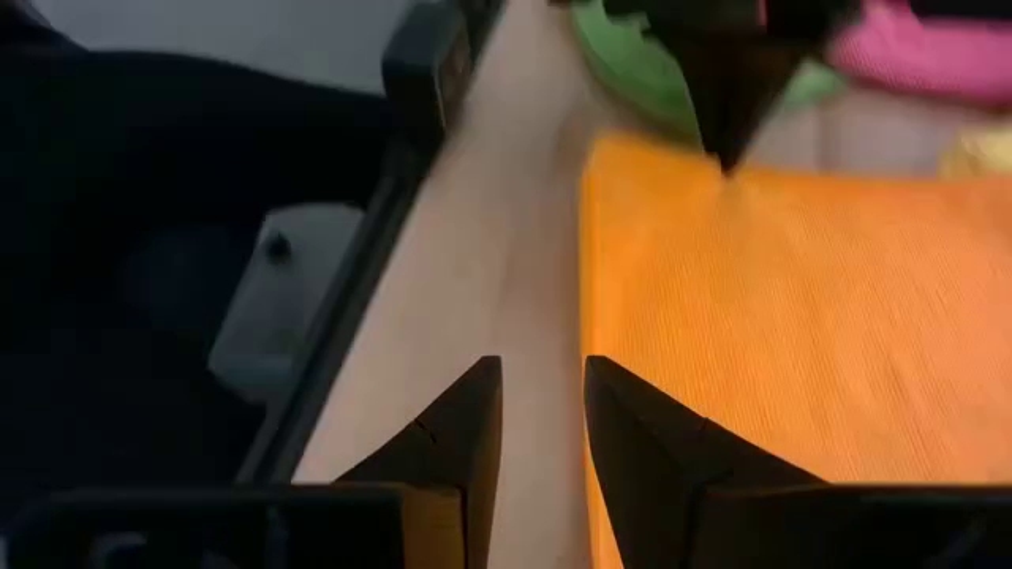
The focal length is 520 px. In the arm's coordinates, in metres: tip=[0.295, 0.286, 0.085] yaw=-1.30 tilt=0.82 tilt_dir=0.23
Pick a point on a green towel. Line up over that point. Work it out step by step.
Green towel: pixel (634, 71)
Spot straight below the gripper: (518, 454)
Error right in the picture ≈ 0.065 m
Error up in the picture ≈ 0.202 m
Picture right, in the arm's axes = (cos(yaw), sin(yaw)) = (cos(-1.30), sin(-1.30)) = (0.267, -0.964)
Picture up, in the arm's axes = (-sin(yaw), cos(yaw)) = (0.964, 0.267)
Move = error right × picture right + error up × picture up = 0.065 × (0.267, -0.964) + 0.202 × (0.964, 0.267) = (0.212, -0.009) m
New position = tip + move = (0.295, 0.286) + (0.212, -0.009) = (0.507, 0.277) m
Distance to move = √(0.212² + (-0.009)²) = 0.212 m
Lined up before moving (within 0.02 m)? 0.212 ≥ 0.02, so no
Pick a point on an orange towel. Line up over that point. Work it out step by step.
Orange towel: pixel (792, 301)
Spot straight below the gripper: (518, 454)
Error right in the picture ≈ 0.132 m
Error up in the picture ≈ 0.071 m
Picture right, in the arm's axes = (cos(yaw), sin(yaw)) = (cos(-1.30), sin(-1.30)) = (0.267, -0.964)
Picture up, in the arm's axes = (-sin(yaw), cos(yaw)) = (0.964, 0.267)
Move = error right × picture right + error up × picture up = 0.132 × (0.267, -0.964) + 0.071 × (0.964, 0.267) = (0.104, -0.108) m
New position = tip + move = (0.295, 0.286) + (0.104, -0.108) = (0.399, 0.178) m
Distance to move = √(0.104² + (-0.108)²) = 0.150 m
Lined up before moving (within 0.02 m)? 0.150 ≥ 0.02, so no
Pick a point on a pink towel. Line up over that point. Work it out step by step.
Pink towel: pixel (935, 46)
Spot straight below the gripper: (518, 454)
Error right in the picture ≈ 0.246 m
Error up in the picture ≈ 0.228 m
Picture right, in the arm's axes = (cos(yaw), sin(yaw)) = (cos(-1.30), sin(-1.30)) = (0.267, -0.964)
Picture up, in the arm's axes = (-sin(yaw), cos(yaw)) = (0.964, 0.267)
Move = error right × picture right + error up × picture up = 0.246 × (0.267, -0.964) + 0.228 × (0.964, 0.267) = (0.285, -0.176) m
New position = tip + move = (0.295, 0.286) + (0.285, -0.176) = (0.580, 0.110) m
Distance to move = √(0.285² + (-0.176)²) = 0.335 m
Lined up before moving (within 0.02 m)? 0.335 ≥ 0.02, so no
